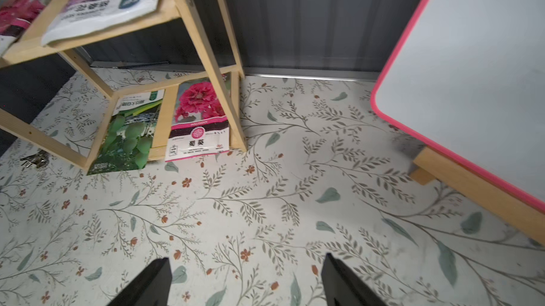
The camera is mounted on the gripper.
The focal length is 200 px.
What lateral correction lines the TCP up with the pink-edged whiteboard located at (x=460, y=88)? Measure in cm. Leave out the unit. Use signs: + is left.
-19.9
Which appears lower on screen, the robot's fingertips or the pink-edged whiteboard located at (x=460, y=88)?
the robot's fingertips
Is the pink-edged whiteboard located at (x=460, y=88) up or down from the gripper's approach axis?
up
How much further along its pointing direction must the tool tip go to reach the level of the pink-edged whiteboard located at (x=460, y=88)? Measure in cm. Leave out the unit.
13.5
